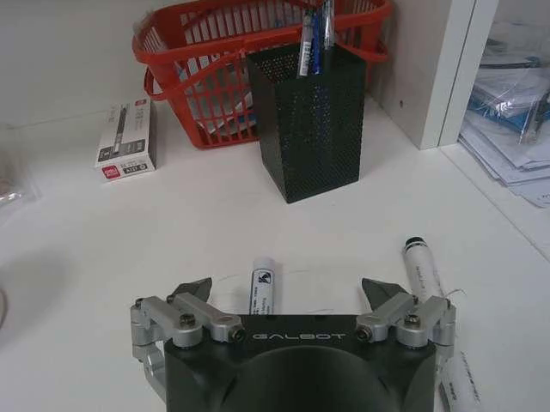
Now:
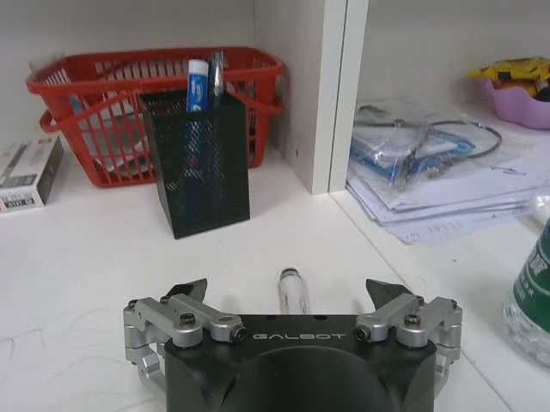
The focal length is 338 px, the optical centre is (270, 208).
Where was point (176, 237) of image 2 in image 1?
[288, 202]
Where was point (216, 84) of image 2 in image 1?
[327, 37]
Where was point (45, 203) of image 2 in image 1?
[155, 168]
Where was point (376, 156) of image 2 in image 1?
[501, 106]
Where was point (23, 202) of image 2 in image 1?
[138, 168]
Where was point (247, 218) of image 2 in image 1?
[357, 180]
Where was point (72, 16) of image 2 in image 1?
out of view
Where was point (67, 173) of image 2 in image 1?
[166, 133]
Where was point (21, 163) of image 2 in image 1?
[127, 128]
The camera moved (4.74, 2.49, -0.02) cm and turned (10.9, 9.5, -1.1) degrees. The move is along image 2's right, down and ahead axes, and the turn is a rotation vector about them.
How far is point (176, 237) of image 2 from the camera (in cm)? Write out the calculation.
In image 1: (288, 202)
Lens distortion: small
With the camera's turn undone = (288, 202) rotated by (-10.9, -9.5, 1.1) degrees = (231, 267)
Disparity in x = 231 - 176 = 55 px
Pixels from centre = 231 - 270 = -39 px
Depth = (focal length * move right - pixels from centre * move ahead) / disparity = (338 * 4.74 - (-39) * (-0.02)) / 55 = (1602.12 - 0.78) / 55 = 1601.34 / 55 = 29.1 cm
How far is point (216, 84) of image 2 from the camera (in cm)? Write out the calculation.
In image 1: (327, 37)
Lens distortion: small
With the camera's turn undone = (327, 37) rotated by (-10.9, -9.5, 1.1) degrees = (271, 114)
Disparity in x = 271 - 216 = 55 px
Pixels from centre = 271 - 270 = 1 px
Depth = (focal length * move right - pixels from centre * move ahead) / disparity = (338 * 4.74 - 1 * (-0.02)) / 55 = (1602.12 - (-0.02)) / 55 = 1602.14 / 55 = 29.1 cm
